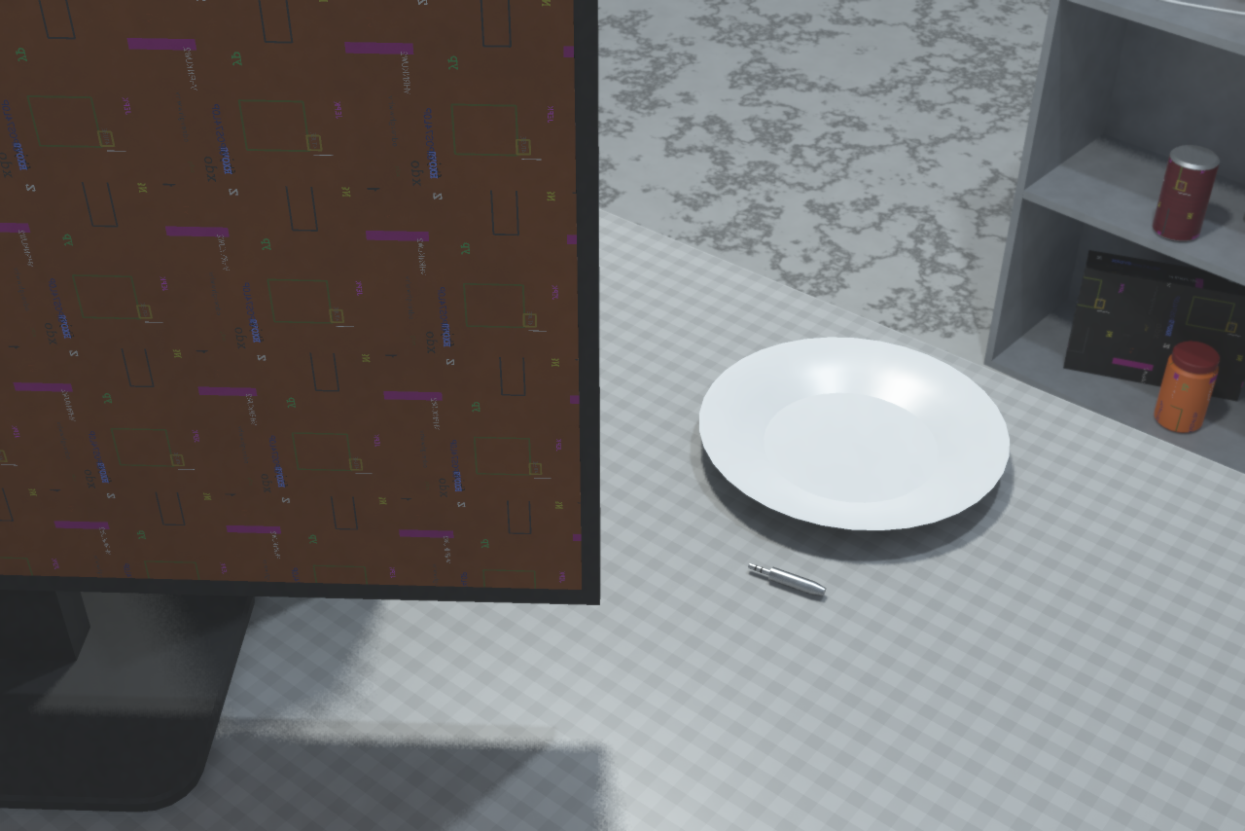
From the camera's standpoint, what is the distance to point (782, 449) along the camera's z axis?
3.228 feet

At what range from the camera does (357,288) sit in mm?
666

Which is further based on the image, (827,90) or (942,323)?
(827,90)

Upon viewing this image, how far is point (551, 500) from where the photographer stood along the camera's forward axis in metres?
0.74

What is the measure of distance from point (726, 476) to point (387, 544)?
254mm

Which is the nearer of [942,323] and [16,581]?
[16,581]

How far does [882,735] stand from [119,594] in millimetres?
426

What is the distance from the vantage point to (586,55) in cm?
59.8

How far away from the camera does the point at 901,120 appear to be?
317.2 cm

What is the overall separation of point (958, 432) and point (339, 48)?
1.733ft

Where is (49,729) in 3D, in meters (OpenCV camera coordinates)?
(-0.292, 0.160, 0.794)

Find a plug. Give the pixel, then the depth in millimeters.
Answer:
[791,580], 887 millimeters

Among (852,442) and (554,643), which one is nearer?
(554,643)

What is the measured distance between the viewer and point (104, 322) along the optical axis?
681 mm

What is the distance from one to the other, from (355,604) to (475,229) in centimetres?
31.0

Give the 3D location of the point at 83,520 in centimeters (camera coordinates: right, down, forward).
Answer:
(-26.1, 5.1, 75.4)

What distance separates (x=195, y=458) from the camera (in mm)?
728

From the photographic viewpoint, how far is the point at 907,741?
804mm
